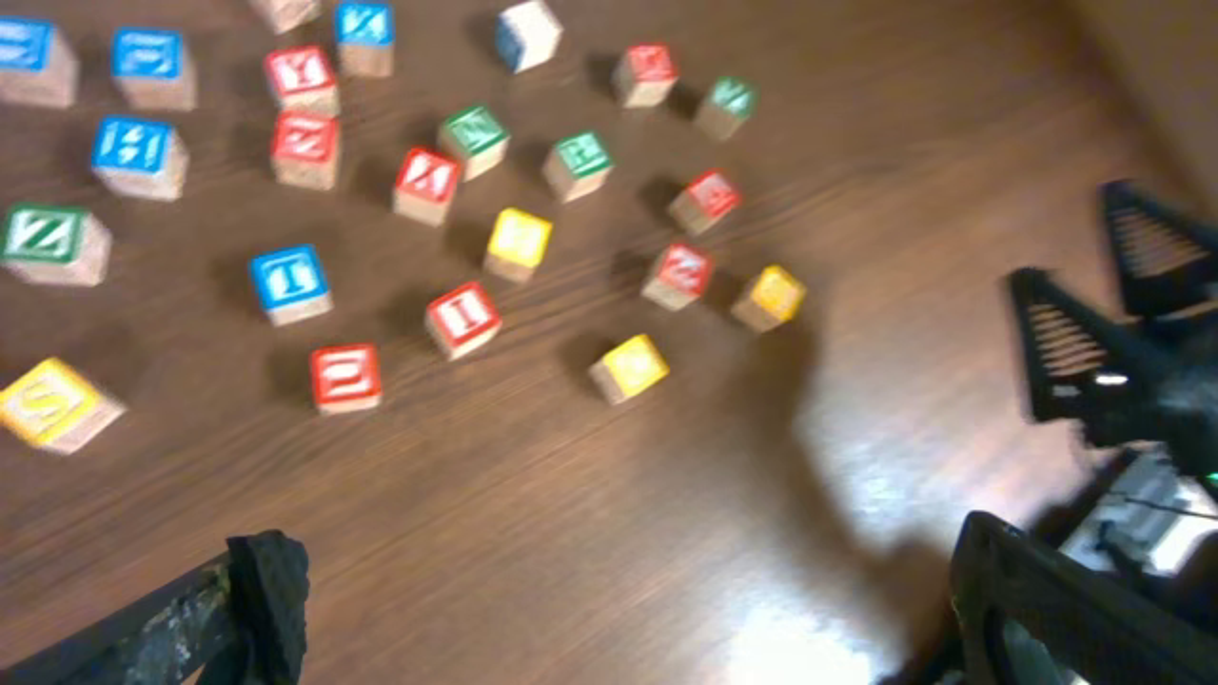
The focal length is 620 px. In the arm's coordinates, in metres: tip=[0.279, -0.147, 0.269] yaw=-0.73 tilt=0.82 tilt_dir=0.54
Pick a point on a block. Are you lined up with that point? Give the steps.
Block: pixel (141, 158)
Spot straight below the gripper: (454, 550)
Error right in the picture ≈ -0.183 m
Error up in the picture ≈ 0.195 m
Picture right, in the arm's axes = (cos(yaw), sin(yaw)) = (cos(-0.73), sin(-0.73)) = (0.745, -0.667)
Picture up, in the arm's axes = (-sin(yaw), cos(yaw)) = (0.667, 0.745)
Move = error right * picture right + error up * picture up = -0.183 * (0.745, -0.667) + 0.195 * (0.667, 0.745) = (-0.006, 0.267) m
Goal = tip + move = (0.279, -0.147) + (-0.006, 0.267) = (0.273, 0.120) m
Distance to move = sqrt((-0.006)^2 + 0.267^2) = 0.267 m
Lined up (within 0.02 m)? 0.267 >= 0.02, so no
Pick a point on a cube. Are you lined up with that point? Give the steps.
Cube: pixel (290, 278)
Spot straight below the gripper: (454, 550)
Error right in the picture ≈ -0.102 m
Error up in the picture ≈ 0.138 m
Picture right, in the arm's axes = (cos(yaw), sin(yaw)) = (cos(-0.73), sin(-0.73)) = (0.745, -0.667)
Picture up, in the arm's axes = (-sin(yaw), cos(yaw)) = (0.667, 0.745)
Move = error right * picture right + error up * picture up = -0.102 * (0.745, -0.667) + 0.138 * (0.667, 0.745) = (0.016, 0.171) m
Goal = tip + move = (0.279, -0.147) + (0.016, 0.171) = (0.295, 0.024) m
Distance to move = sqrt(0.016^2 + 0.171^2) = 0.172 m
Lined up (within 0.02 m)? 0.172 >= 0.02, so no
